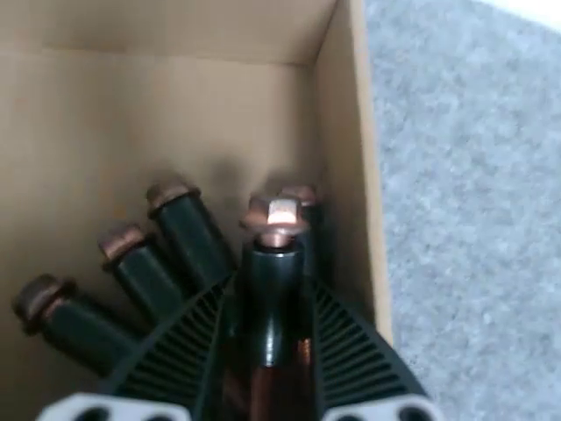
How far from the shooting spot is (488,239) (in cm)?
17.5

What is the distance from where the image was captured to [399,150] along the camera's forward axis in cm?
18.3

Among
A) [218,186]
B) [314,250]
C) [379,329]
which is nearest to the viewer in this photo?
[379,329]

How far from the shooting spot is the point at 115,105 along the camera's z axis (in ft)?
0.56

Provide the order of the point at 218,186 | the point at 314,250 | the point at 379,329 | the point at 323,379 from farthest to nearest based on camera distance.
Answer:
the point at 218,186 > the point at 314,250 > the point at 379,329 > the point at 323,379

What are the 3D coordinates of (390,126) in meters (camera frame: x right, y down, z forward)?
(0.047, -0.040, 0.186)

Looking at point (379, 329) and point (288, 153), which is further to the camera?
point (288, 153)

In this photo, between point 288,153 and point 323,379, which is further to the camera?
point 288,153

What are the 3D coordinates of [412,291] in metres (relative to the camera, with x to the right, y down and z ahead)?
(0.050, 0.033, 0.164)

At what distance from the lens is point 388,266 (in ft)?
0.54

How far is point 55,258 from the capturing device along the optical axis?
0.488 ft

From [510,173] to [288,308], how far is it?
0.13 metres

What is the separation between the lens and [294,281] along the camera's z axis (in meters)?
0.11

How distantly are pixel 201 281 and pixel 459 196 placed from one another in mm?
120

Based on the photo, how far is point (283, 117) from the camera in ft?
0.58

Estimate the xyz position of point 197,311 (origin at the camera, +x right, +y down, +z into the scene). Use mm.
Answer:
(-24, 26, 104)

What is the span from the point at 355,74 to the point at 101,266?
116 mm

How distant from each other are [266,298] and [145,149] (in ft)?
0.30

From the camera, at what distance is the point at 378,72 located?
19.4cm

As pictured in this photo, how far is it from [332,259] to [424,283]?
1.79 inches

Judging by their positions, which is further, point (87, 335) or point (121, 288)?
point (121, 288)

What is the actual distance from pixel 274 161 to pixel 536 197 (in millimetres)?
122

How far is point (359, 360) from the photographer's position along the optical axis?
9.0 cm
